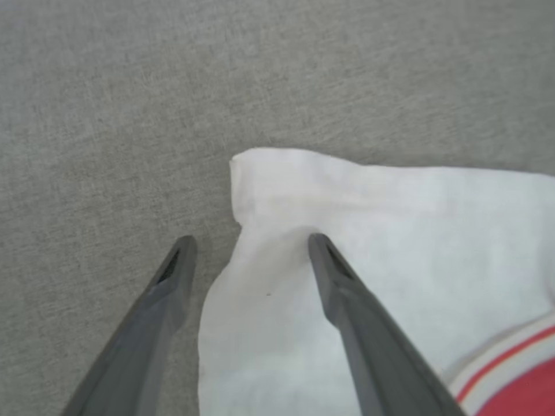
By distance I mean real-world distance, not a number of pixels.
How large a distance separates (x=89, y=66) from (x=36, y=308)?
128 mm

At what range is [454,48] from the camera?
157 millimetres

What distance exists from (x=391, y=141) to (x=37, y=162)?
0.183 metres

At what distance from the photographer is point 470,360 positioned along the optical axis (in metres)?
0.141

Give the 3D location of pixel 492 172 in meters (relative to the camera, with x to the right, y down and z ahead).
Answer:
(0.107, -0.018, 0.147)

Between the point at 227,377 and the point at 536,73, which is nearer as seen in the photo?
the point at 227,377

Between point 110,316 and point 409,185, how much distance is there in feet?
0.519

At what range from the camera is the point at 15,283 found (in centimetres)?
13.3

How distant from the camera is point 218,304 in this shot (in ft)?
0.436

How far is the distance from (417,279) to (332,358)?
2.11 inches

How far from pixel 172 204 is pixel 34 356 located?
105 mm

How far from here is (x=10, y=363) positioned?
0.433 feet

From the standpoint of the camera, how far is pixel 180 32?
0.142 metres

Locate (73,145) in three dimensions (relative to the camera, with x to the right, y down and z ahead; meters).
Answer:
(-0.104, -0.032, 0.135)

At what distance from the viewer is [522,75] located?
16.3 cm

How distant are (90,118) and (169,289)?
4.39 inches

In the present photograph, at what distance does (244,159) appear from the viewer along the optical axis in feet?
0.443

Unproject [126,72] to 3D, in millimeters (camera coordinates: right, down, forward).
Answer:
(-78, -70, 138)

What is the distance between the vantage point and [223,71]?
0.470 feet
